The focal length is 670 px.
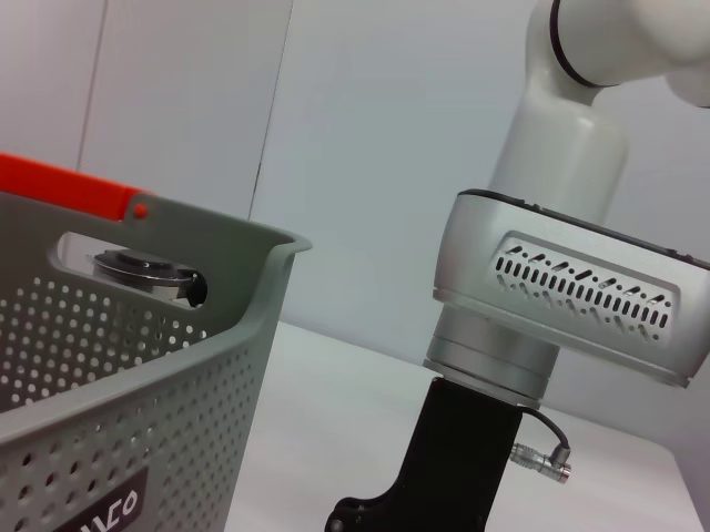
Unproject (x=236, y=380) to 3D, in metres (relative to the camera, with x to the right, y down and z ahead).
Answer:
(-0.053, 0.053, 0.325)

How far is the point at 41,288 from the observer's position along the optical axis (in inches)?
17.28

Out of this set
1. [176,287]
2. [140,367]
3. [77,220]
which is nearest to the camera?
[140,367]

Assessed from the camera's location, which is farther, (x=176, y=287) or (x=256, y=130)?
(x=256, y=130)

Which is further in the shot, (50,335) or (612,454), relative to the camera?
(612,454)

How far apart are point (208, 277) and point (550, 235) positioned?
0.675 feet

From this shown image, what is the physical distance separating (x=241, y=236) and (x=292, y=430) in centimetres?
25.8

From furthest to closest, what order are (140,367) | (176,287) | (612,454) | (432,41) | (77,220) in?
(432,41)
(612,454)
(176,287)
(77,220)
(140,367)

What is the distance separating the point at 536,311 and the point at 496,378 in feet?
0.148

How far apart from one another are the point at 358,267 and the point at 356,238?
4.0cm

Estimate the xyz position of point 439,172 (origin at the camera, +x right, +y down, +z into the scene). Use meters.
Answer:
(0.121, -0.130, 0.887)

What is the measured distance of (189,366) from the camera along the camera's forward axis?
0.250 m

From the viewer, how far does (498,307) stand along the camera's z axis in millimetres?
314

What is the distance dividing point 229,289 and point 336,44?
602 millimetres

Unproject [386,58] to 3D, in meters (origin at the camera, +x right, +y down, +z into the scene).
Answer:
(0.052, -0.282, 0.897)

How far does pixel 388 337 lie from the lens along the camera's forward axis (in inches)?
36.39

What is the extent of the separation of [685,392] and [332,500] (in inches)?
20.77

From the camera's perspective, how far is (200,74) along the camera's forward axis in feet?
2.834

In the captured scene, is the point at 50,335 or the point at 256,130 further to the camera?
the point at 256,130

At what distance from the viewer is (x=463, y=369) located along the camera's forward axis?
0.340 meters

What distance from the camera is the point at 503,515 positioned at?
53.8 centimetres

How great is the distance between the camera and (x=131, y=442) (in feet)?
0.783

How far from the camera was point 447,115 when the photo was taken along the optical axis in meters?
0.879
